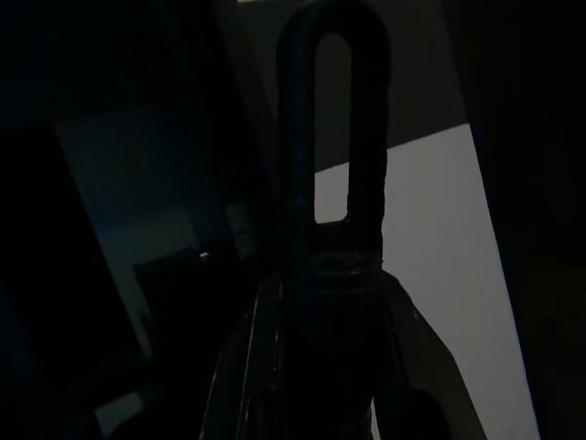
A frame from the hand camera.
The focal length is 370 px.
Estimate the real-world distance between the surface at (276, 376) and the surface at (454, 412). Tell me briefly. Taking depth into account, the surface at (276, 376) and the surface at (454, 412) are 31mm apart.
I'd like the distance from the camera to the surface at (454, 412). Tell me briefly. The z-distance from the camera to the surface at (454, 412) is 62mm.
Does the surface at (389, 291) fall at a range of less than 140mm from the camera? yes
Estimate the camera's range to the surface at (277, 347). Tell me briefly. Along the camera's viewing axis, the surface at (277, 347) is 69mm out.
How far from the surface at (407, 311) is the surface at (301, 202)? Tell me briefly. distance from the surface at (301, 202) to the surface at (407, 311) is roughly 31mm
